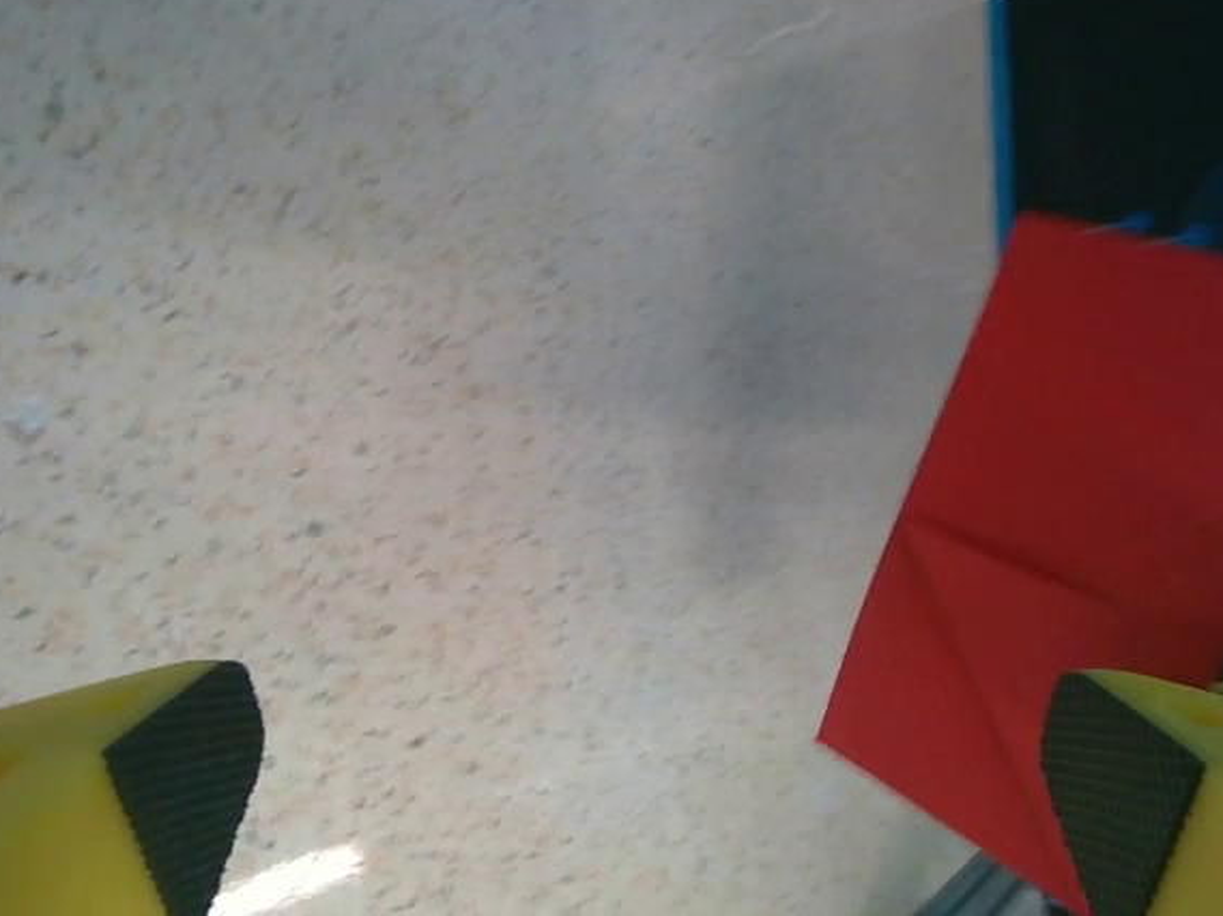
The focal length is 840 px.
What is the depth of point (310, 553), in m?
0.230
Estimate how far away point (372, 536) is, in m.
0.244
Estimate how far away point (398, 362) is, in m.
0.254
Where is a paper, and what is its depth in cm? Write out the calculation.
Location: (1112, 508)
Endpoints: (969, 838), (1205, 254)
Apparent size = √((1205 - 969)² + (838 - 254)²) = 630 px
True size ≈ 18.5 cm
Distance = focal length × true size / apparent size = 840 × 18.5 / 630 = 24.7 cm
